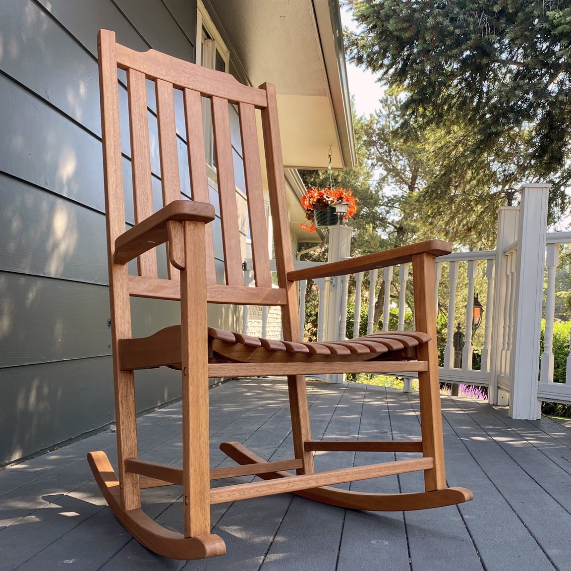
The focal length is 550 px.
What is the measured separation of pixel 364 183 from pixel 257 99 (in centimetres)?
1431

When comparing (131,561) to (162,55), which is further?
(162,55)

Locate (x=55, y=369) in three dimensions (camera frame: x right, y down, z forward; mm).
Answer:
(-766, 278, 1833)

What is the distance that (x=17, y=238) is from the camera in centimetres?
161

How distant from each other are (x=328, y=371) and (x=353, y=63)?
8.07 m

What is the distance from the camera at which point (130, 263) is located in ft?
6.50

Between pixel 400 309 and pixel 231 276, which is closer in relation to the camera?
pixel 231 276

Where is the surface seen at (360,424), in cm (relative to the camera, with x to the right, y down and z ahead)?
(33, 61, 243)

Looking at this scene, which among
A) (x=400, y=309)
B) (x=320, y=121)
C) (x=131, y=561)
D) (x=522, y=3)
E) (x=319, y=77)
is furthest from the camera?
(x=522, y=3)

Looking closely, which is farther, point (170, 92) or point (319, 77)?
point (319, 77)

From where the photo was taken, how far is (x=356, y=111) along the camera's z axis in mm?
16234

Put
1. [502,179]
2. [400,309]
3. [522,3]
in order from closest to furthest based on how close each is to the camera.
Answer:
[400,309], [522,3], [502,179]

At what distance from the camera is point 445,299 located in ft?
41.7

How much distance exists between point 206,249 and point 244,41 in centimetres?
300

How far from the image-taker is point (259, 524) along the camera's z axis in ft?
3.97

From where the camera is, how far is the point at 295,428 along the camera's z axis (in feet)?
4.88

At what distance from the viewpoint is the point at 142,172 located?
53.9 inches

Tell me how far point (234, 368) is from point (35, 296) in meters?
1.03

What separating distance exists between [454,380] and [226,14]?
282 centimetres

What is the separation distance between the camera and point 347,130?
16.9 feet

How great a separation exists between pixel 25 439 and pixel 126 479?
0.68 m

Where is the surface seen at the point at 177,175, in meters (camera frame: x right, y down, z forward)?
(-0.29, -0.29, 1.46)

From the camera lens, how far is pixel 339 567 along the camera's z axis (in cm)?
98
